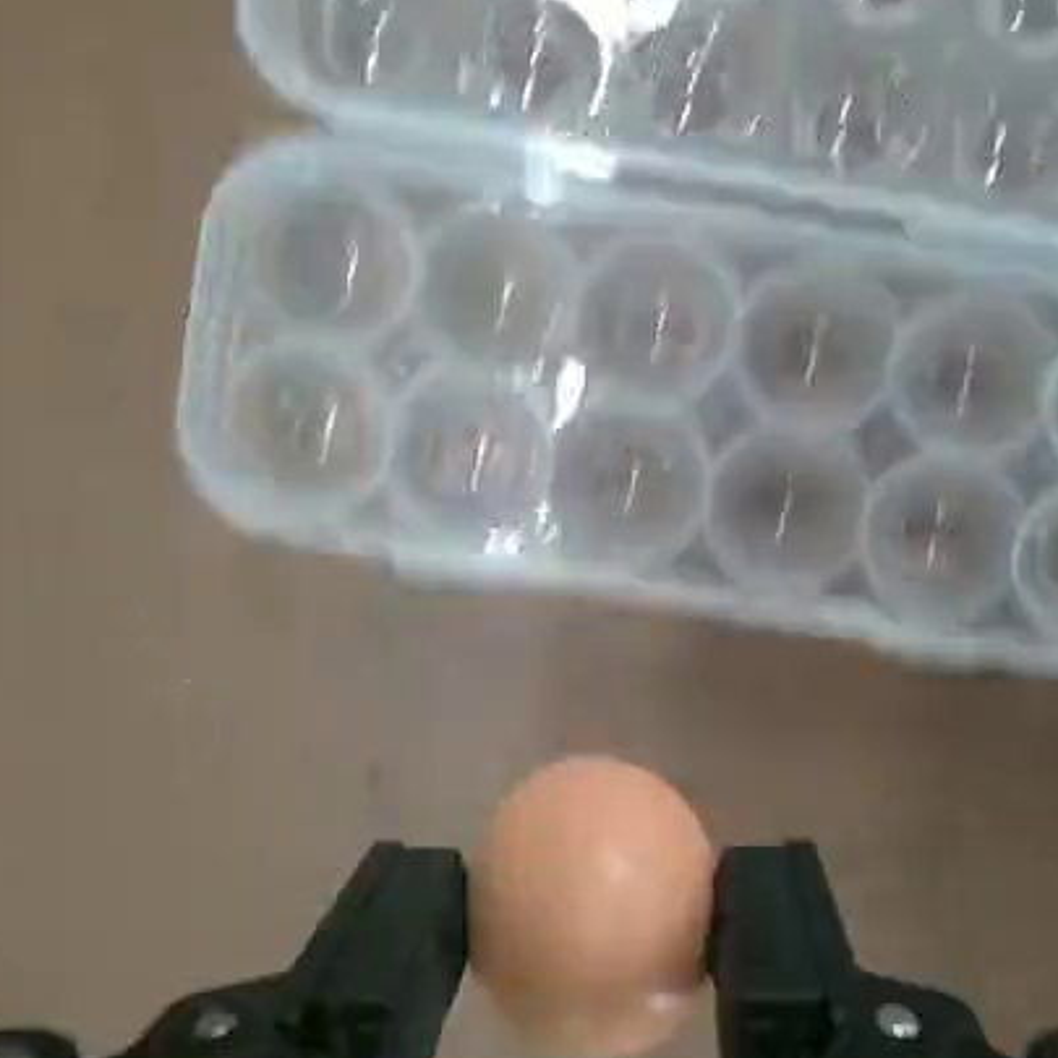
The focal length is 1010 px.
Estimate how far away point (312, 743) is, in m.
0.332
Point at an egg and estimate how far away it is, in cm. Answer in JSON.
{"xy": [594, 855], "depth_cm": 12.7}
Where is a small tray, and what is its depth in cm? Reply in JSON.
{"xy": [521, 369], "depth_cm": 29.5}
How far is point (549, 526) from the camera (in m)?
0.299
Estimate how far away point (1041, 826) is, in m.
0.336
